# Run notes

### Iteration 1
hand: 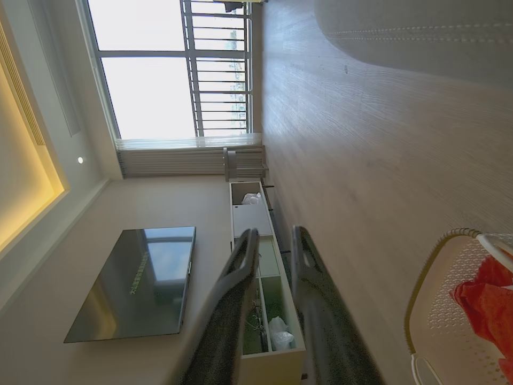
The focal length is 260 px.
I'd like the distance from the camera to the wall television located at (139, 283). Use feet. Approximately 7.0 feet.
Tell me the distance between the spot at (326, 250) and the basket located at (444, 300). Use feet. Approximately 3.2 feet.

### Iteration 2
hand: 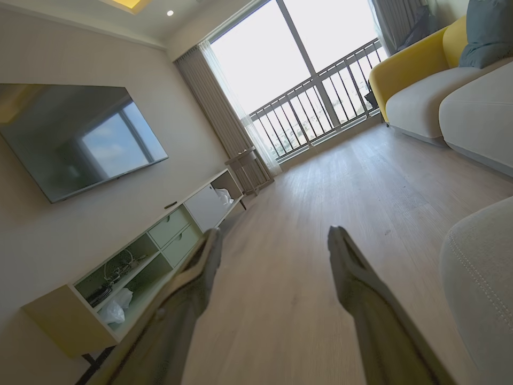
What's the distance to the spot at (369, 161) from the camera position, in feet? Approximately 6.9 feet.
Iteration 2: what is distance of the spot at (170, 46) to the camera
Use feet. Approximately 12.5 feet.
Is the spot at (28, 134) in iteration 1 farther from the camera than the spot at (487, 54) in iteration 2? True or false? True.
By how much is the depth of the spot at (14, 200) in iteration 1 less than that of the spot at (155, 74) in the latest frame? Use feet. 1.6 feet.
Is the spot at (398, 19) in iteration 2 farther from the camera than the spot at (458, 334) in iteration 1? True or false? True.
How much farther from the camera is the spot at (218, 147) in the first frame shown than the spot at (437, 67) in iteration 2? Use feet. 5.0 feet.
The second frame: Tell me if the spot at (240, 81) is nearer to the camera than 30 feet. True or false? True.
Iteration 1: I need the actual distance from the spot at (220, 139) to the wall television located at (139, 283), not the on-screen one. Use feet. Approximately 7.4 feet.
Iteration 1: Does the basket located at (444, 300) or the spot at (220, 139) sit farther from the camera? The spot at (220, 139).
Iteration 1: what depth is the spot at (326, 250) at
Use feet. Approximately 4.6 feet.
